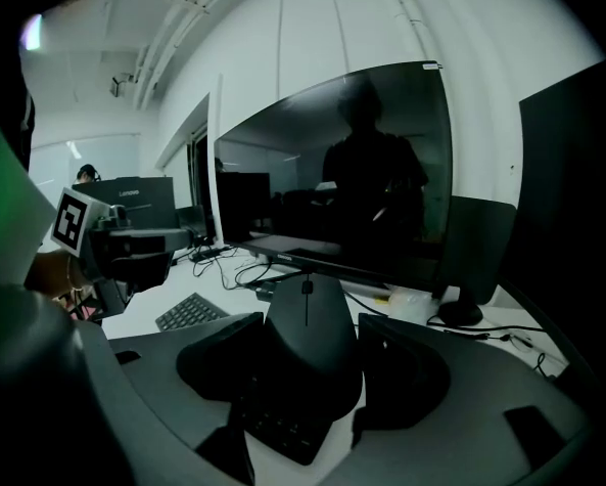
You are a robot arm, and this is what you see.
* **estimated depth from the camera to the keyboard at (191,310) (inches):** 12.2
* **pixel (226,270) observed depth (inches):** 21.9
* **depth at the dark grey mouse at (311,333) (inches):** 3.2
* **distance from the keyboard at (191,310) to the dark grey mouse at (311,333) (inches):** 14.5
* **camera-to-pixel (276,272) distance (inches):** 20.6
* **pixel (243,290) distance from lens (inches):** 17.0
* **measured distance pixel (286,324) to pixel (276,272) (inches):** 17.5
